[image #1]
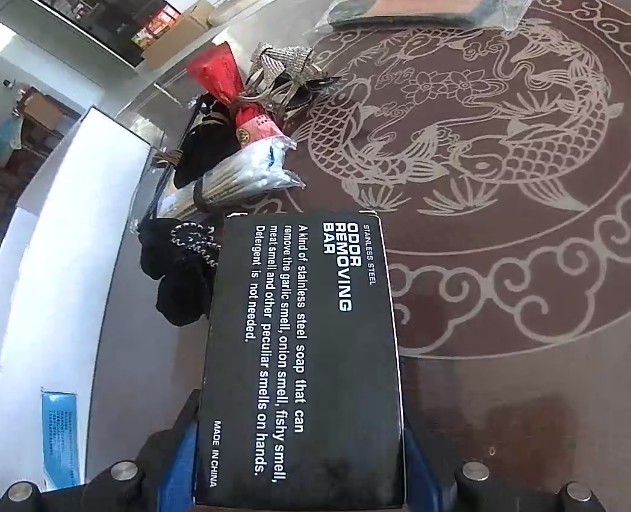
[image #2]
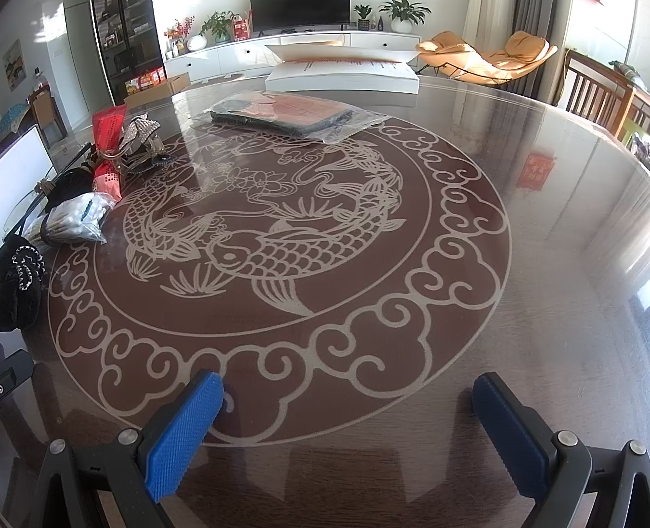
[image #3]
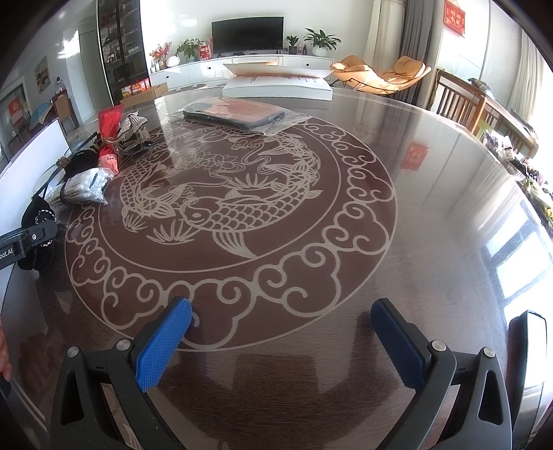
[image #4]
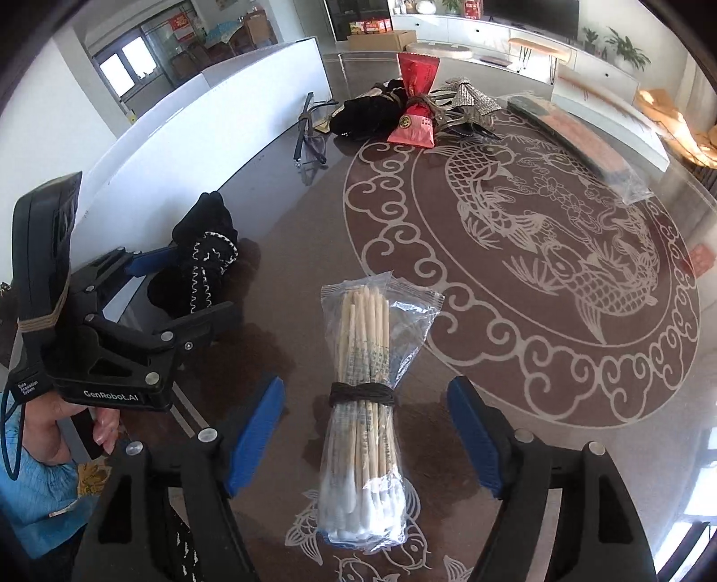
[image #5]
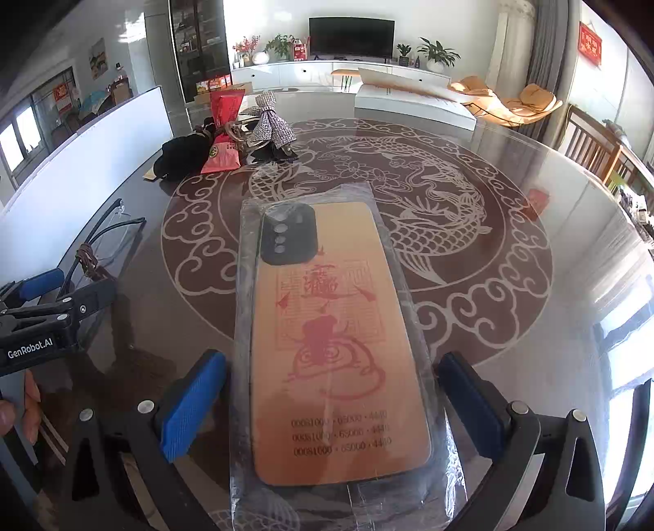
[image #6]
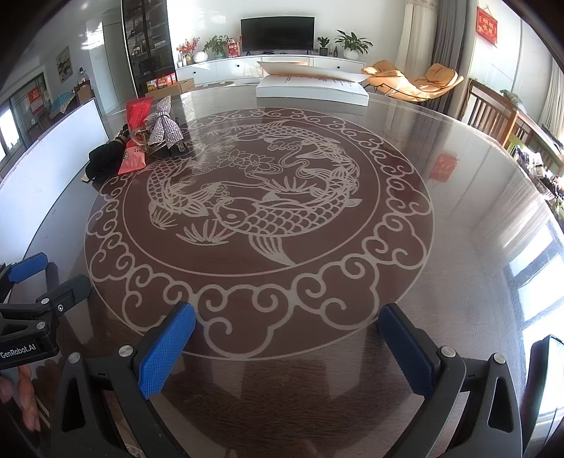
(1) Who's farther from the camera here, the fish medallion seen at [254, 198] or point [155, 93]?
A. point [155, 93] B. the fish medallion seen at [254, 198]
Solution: A.
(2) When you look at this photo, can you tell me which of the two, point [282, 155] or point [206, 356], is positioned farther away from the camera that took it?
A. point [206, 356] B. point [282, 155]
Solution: B.
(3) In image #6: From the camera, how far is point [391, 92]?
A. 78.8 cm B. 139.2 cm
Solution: B.
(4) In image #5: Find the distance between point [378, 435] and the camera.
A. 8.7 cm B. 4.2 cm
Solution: A.
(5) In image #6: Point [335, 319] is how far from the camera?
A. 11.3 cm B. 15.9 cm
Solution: A.
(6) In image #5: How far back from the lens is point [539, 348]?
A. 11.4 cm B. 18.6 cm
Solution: A.
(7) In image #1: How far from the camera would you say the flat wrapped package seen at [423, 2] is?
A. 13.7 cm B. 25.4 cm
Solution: B.
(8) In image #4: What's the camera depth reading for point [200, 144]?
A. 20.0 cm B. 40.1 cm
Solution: A.
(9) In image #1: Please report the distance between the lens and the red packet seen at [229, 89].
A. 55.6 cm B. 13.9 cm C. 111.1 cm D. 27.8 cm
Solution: D.
